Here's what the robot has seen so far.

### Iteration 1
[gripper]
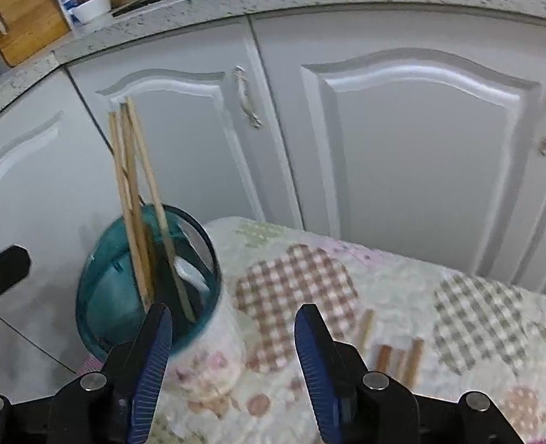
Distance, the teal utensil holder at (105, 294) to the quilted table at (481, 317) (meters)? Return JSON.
{"value_m": 0.339}

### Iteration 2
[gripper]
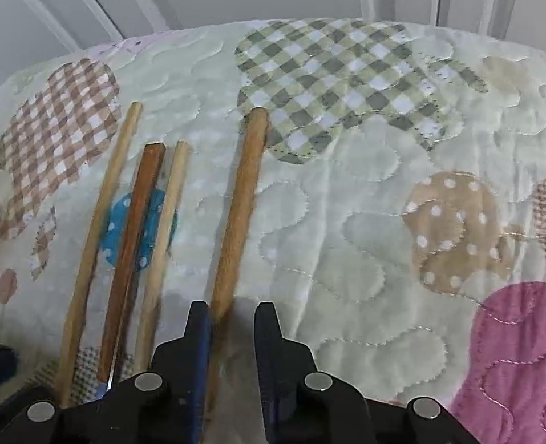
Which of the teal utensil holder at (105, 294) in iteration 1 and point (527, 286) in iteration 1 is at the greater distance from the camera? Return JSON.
{"value": "point (527, 286) in iteration 1"}
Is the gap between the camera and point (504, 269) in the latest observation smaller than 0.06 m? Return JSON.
{"value": false}
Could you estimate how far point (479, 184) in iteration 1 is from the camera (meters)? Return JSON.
{"value_m": 0.467}
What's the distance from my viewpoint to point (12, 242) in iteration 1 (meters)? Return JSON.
{"value_m": 0.562}
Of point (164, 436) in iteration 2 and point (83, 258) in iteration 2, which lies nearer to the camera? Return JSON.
{"value": "point (164, 436) in iteration 2"}
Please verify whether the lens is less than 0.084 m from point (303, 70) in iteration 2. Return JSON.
{"value": false}
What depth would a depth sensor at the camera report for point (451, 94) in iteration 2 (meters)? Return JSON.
{"value_m": 0.145}
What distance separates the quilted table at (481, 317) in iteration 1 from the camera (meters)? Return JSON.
{"value_m": 0.281}
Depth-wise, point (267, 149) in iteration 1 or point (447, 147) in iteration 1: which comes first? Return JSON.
{"value": "point (447, 147) in iteration 1"}
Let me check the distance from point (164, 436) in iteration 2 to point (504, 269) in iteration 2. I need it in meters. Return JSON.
{"value_m": 0.128}
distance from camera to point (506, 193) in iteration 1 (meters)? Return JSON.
{"value_m": 0.452}
